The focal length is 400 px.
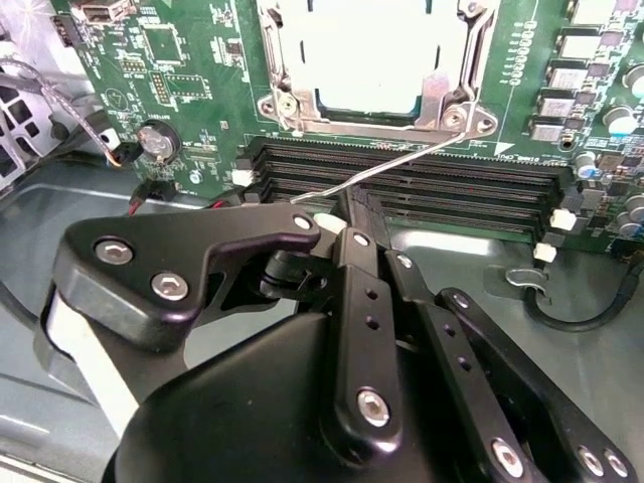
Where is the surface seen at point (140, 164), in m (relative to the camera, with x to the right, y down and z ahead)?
(-0.107, -0.045, 0.236)

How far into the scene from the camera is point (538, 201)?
0.172m

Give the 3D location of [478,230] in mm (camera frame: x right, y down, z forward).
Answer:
(78, -4, 198)

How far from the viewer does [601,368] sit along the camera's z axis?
15.6 centimetres

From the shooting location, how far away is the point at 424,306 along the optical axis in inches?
3.98

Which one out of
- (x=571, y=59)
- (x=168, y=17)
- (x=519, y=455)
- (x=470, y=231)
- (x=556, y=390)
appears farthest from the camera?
(x=470, y=231)

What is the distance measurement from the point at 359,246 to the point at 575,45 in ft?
0.311

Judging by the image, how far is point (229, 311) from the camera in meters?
0.105

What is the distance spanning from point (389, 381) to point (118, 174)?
9.87 inches

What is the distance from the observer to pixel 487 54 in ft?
0.451

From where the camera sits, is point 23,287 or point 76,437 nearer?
point 76,437

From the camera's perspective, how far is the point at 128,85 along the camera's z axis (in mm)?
196

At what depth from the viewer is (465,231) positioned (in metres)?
0.202

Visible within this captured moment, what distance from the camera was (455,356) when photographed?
85mm

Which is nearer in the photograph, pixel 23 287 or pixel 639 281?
pixel 639 281

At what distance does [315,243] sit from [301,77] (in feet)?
0.262

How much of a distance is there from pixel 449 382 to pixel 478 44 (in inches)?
4.50

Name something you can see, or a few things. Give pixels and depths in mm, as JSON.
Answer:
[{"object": "thin silver locking lever", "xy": [388, 165], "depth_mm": 178}, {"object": "cpu cover", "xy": [443, 100], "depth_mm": 151}]
